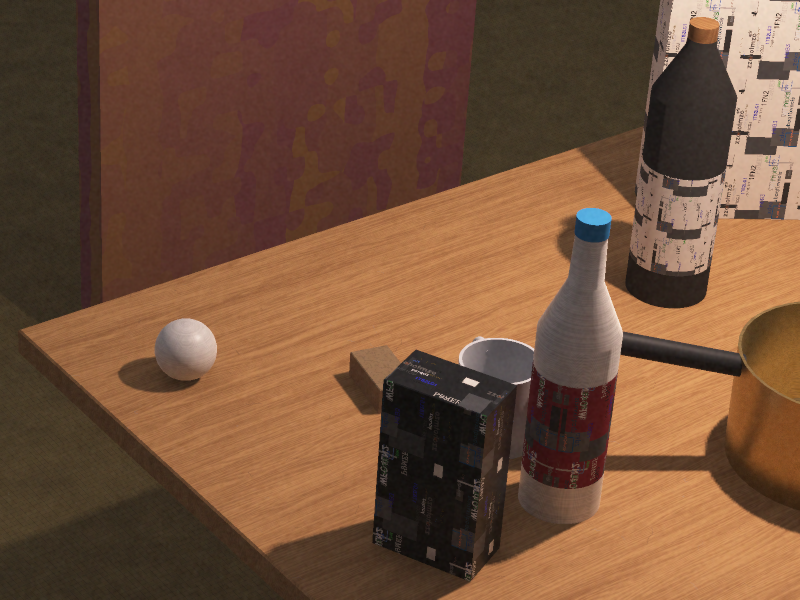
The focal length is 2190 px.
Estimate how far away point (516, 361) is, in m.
2.105
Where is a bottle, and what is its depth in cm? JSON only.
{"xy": [682, 174], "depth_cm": 224.6}
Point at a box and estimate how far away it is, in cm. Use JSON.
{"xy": [443, 463], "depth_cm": 187.3}
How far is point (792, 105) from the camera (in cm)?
243.2
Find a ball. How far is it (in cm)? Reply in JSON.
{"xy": [185, 349], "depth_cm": 211.9}
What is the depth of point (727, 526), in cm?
201.1
